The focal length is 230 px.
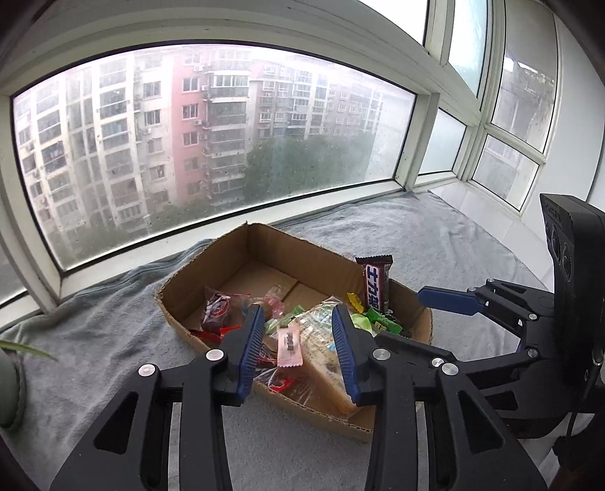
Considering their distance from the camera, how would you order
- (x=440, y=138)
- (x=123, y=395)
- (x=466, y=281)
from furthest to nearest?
(x=440, y=138) → (x=466, y=281) → (x=123, y=395)

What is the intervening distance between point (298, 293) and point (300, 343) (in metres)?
0.100

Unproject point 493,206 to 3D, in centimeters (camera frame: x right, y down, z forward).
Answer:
(93.5, -21.4, 80.3)

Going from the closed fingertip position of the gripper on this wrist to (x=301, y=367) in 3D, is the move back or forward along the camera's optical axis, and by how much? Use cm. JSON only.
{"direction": "forward", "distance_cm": 6.4}

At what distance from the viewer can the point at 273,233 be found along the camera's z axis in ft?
0.997

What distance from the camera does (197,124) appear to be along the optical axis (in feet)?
0.858

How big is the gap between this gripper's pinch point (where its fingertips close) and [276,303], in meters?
0.142

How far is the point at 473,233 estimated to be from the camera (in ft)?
1.718

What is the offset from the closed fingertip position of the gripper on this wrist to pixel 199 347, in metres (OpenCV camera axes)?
(-0.088, 0.052, 0.053)

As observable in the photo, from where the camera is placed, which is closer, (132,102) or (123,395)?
(123,395)

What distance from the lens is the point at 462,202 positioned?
71.3 cm

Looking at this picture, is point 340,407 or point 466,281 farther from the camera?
point 466,281

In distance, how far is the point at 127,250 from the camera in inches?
11.25

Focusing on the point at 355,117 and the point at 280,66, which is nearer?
the point at 280,66

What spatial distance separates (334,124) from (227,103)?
22.2 cm

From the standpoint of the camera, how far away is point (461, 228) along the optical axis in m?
0.530

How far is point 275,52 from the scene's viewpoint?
24.7cm

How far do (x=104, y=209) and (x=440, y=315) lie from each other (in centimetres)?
51.1

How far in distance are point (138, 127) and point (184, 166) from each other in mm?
93

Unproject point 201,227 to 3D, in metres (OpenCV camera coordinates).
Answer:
(-0.156, -0.039, 0.352)

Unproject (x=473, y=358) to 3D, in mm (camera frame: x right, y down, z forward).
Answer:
(251, 154, 234)

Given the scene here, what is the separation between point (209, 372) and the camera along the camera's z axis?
0.067 m

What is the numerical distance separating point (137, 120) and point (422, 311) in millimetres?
416

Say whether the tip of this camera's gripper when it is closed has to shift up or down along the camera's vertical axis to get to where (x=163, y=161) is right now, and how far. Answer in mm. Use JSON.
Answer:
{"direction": "up", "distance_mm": 157}

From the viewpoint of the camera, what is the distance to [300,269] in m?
0.307

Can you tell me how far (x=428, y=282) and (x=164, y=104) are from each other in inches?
18.72

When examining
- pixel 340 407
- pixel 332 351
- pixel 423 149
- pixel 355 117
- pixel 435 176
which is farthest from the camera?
pixel 435 176
